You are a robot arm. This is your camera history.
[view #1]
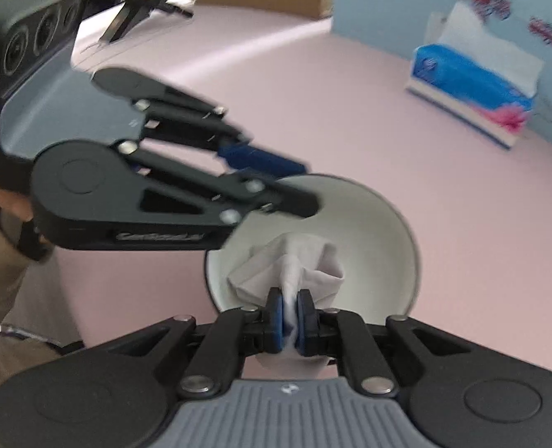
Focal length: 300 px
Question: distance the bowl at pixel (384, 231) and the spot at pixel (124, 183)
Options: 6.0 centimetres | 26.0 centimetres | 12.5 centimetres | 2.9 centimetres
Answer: 12.5 centimetres

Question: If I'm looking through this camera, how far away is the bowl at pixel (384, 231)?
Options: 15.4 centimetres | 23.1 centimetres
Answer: 15.4 centimetres

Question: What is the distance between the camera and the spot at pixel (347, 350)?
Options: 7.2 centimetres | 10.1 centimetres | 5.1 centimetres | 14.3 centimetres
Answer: 7.2 centimetres

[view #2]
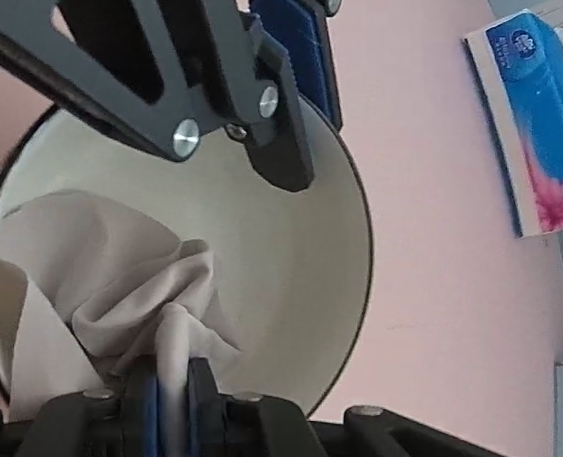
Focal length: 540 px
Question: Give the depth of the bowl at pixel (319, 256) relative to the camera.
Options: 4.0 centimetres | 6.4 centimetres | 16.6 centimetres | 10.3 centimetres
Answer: 16.6 centimetres

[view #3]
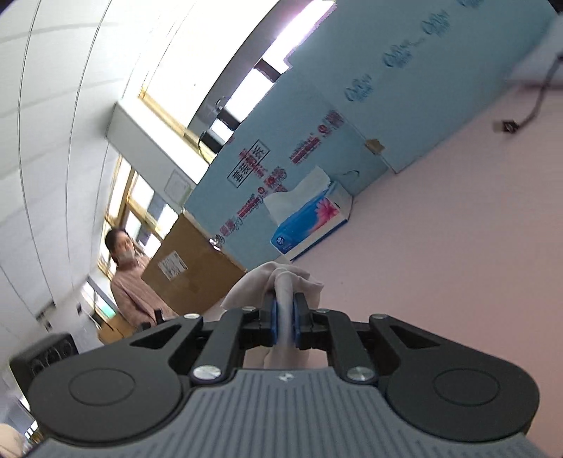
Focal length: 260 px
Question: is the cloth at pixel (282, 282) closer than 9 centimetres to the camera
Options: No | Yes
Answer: No

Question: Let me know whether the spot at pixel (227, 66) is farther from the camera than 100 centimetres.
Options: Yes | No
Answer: Yes

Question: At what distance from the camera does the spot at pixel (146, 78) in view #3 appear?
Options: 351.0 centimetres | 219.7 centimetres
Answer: 219.7 centimetres

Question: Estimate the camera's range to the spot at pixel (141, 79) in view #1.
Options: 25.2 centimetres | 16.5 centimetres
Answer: 16.5 centimetres

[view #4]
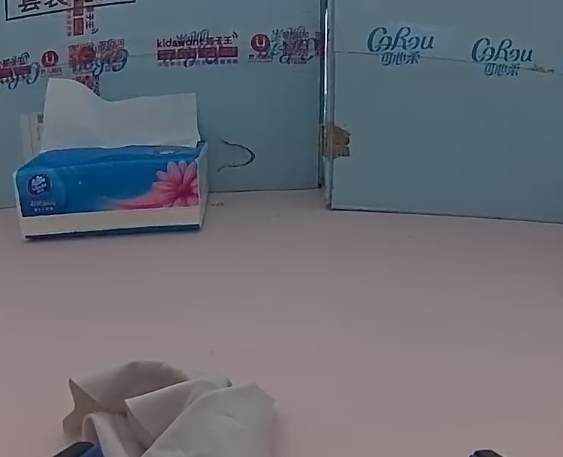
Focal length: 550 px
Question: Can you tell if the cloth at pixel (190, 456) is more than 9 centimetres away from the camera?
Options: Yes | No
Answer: Yes

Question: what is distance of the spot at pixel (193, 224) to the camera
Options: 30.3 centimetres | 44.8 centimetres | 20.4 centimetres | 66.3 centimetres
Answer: 44.8 centimetres

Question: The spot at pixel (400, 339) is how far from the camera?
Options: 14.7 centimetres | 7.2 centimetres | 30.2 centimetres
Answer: 30.2 centimetres

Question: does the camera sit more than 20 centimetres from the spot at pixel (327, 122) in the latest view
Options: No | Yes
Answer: Yes

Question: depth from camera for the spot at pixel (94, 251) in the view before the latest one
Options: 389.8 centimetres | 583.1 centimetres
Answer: 389.8 centimetres

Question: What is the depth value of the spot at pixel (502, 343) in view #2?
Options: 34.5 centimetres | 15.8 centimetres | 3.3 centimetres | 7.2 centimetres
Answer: 34.5 centimetres

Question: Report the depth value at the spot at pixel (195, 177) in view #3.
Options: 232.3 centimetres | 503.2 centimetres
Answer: 232.3 centimetres

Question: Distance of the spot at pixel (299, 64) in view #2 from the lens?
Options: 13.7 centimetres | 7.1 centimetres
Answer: 13.7 centimetres

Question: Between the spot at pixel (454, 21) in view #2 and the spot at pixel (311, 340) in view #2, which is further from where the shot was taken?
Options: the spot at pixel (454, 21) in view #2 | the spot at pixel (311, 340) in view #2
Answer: the spot at pixel (454, 21) in view #2

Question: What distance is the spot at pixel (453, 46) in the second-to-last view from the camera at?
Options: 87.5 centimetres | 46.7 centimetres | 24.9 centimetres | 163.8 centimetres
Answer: 24.9 centimetres

